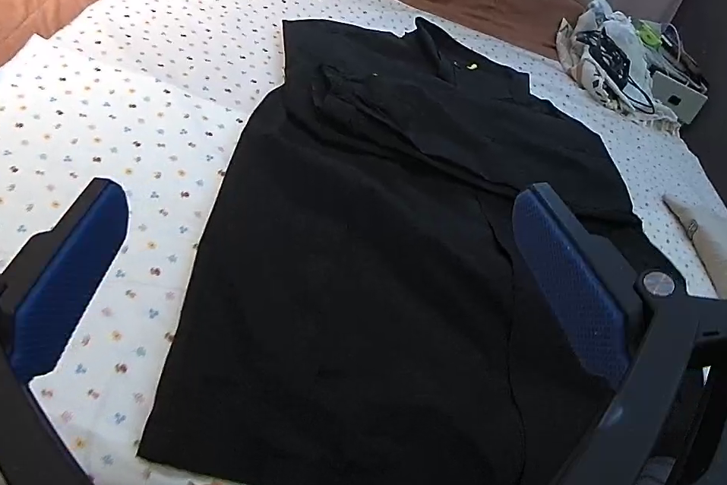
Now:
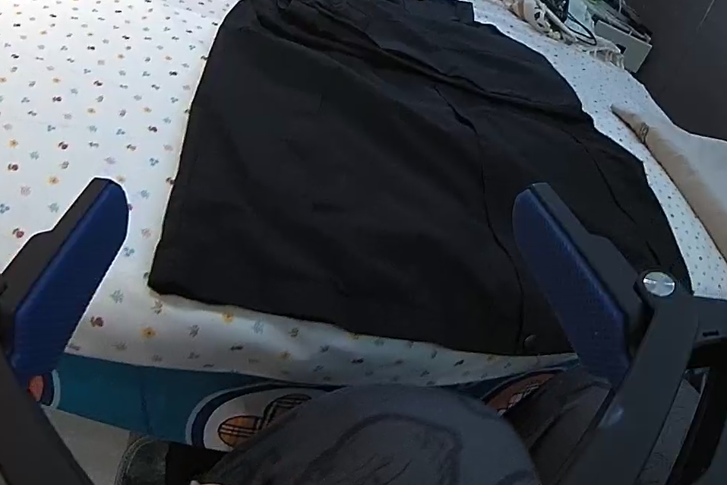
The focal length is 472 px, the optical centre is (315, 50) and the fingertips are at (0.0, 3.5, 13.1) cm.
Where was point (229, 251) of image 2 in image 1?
[222, 428]
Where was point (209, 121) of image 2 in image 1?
[216, 265]
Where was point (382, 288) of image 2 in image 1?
[379, 464]
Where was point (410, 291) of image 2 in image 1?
[409, 467]
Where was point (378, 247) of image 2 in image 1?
[382, 423]
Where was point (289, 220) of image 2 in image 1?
[290, 393]
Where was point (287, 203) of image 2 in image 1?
[291, 373]
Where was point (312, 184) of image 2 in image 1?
[321, 346]
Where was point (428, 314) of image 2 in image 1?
out of view
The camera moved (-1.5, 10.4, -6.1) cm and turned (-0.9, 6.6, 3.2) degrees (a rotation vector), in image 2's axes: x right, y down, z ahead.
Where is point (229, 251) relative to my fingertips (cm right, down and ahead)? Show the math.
Match in image 1: (222, 428)
Lens distortion: too large to triangulate
Estimated depth ≈ 26.9 cm
Right of the camera ≈ -5.3 cm
Down from the camera ≈ 12.4 cm
Offset = (right, down, depth) - fingertips = (-5.3, 12.4, 26.9) - (0.0, 3.5, 13.1) = (-5.3, 8.9, 13.8) cm
Would the fingertips close on that exact spot? no
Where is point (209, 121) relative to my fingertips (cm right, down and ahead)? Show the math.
Match in image 1: (216, 265)
Lens distortion: too large to triangulate
Estimated depth ≈ 37.0 cm
Right of the camera ≈ -8.5 cm
Down from the camera ≈ 5.7 cm
Offset = (right, down, depth) - fingertips = (-8.5, 5.7, 37.0) - (0.0, 3.5, 13.1) = (-8.5, 2.2, 23.9) cm
Would the fingertips close on that exact spot? no
